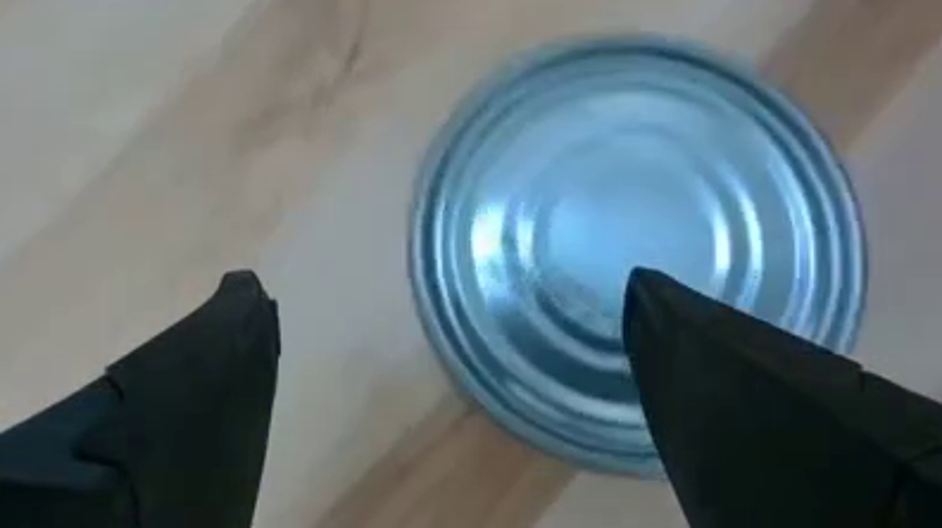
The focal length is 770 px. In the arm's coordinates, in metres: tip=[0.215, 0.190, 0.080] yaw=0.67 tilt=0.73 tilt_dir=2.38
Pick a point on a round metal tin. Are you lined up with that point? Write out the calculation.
Round metal tin: pixel (624, 158)
Spot straight below the gripper: (465, 375)
Gap right in the picture ≈ 0.038 m
Gap up in the picture ≈ 0.046 m
Picture right, in the arm's axes = (cos(yaw), sin(yaw)) = (cos(0.67), sin(0.67)) = (0.784, 0.621)
Picture up, in the arm's axes = (-sin(yaw), cos(yaw)) = (-0.621, 0.784)
Move = gap right × picture right + gap up × picture up = 0.038 × (0.784, 0.621) + 0.046 × (-0.621, 0.784) = (0.001, 0.060) m
Goal = tip + move = (0.215, 0.190) + (0.001, 0.060) = (0.216, 0.250) m
Length of the move = √(0.001² + 0.060²) = 0.060 m
Lined up (within 0.02 m)? 0.060 ≥ 0.02, so no
